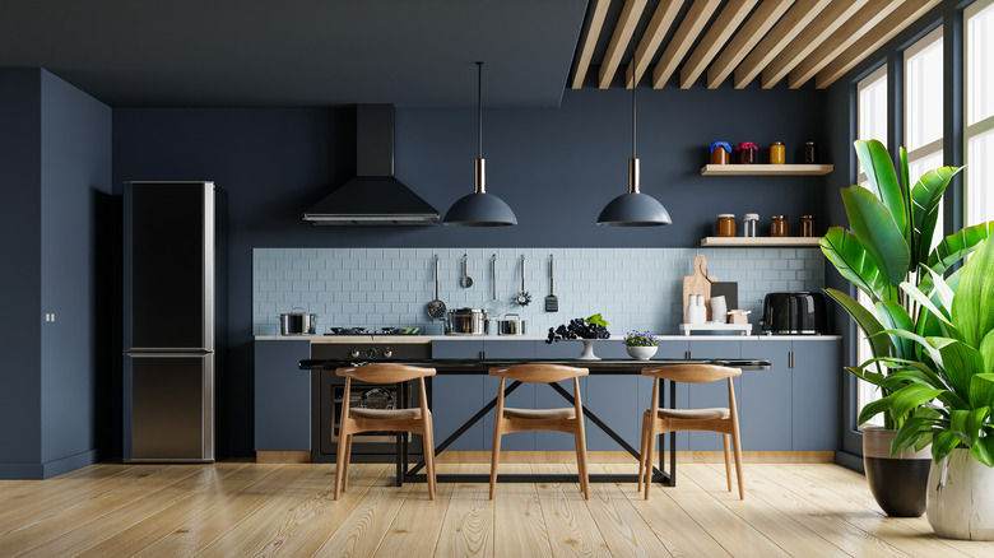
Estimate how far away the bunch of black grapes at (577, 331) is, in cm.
503.9
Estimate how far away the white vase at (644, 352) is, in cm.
505.5
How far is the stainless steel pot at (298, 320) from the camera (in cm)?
634.0
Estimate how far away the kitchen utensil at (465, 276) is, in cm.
671.9
